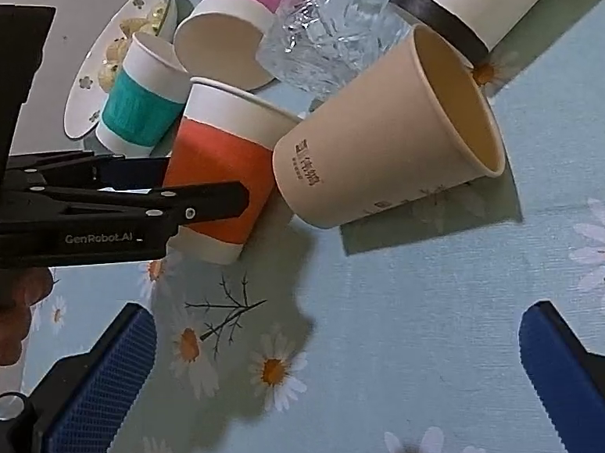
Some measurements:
Input: If someone pokes the right side of the orange-sleeved cup @ (229, 129) from the camera's perspective, does it slide closer or farther with respect to the brown paper cup @ (411, 129)?
Output: Farther
Input: A person facing the same way as the camera: which side of the teal-sleeved cup @ (146, 100) is the brown paper cup @ (411, 129) on for them, left or right?
Output: Right
